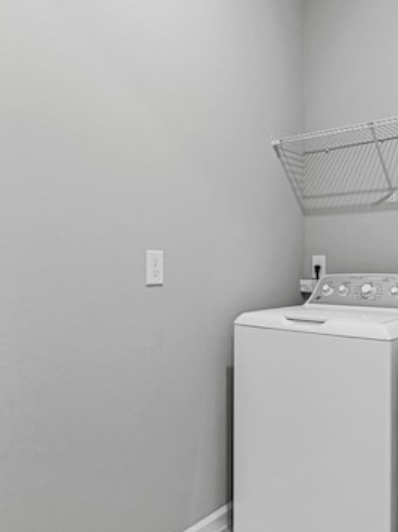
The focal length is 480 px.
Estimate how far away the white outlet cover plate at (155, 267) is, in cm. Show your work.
Edge pixels: (154, 249), (154, 286)
Actual size ~ 12.5 cm
Size in pixels = 286 - 249 = 37 px
Depth = focal length * actual size / size in pixels = 480 * 12.5 / 37 = 162.2 cm
